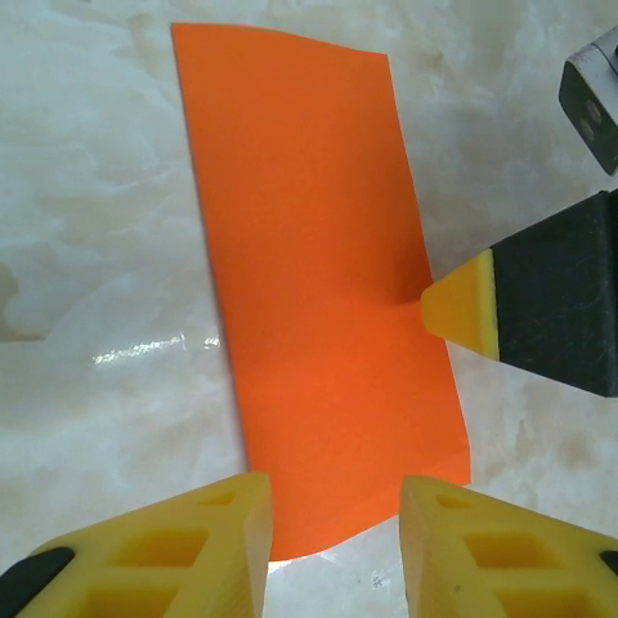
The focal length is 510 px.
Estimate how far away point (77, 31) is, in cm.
16.0
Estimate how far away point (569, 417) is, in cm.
26.7
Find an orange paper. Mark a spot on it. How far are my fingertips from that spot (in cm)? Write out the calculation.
Where the fingertips would meet: pixel (337, 498), depth ≈ 9.4 cm
Orange paper: pixel (345, 389), depth ≈ 20.1 cm
Forward = object depth − fingertip depth = 20.1 − 9.4 = 10.7 cm
Right of the fingertips ≈ 0.4 cm
Down from the fingertips ≈ -0.4 cm
Distance = √(forward² + right² + down²) = √(10.7² + 0.4² + (-0.4)²) = 10.7 cm
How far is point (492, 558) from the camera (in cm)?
7.2
